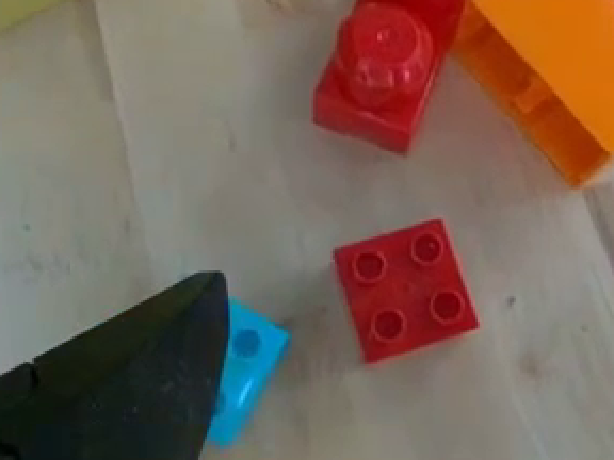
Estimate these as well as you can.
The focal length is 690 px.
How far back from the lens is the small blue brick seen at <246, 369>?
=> It's 17.9 centimeters away.
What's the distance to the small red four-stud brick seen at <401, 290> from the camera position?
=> It's about 18.5 centimeters away.
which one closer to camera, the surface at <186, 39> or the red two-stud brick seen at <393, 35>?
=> The red two-stud brick seen at <393, 35> is closer to the camera.
